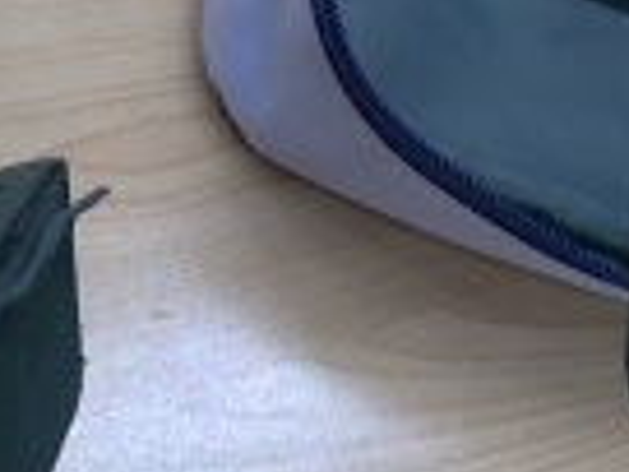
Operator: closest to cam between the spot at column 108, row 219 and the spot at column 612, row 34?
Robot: Of the spot at column 108, row 219 and the spot at column 612, row 34, nearest the camera position is the spot at column 108, row 219.
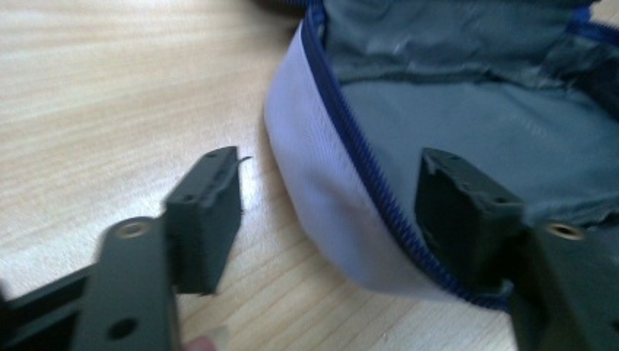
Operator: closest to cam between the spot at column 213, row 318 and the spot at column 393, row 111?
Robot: Of the spot at column 213, row 318 and the spot at column 393, row 111, nearest the camera position is the spot at column 213, row 318.
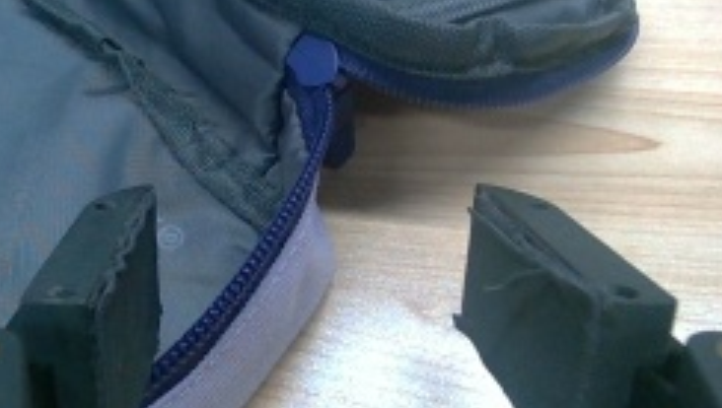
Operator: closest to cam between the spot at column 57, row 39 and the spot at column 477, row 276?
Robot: Of the spot at column 57, row 39 and the spot at column 477, row 276, nearest the camera position is the spot at column 477, row 276.
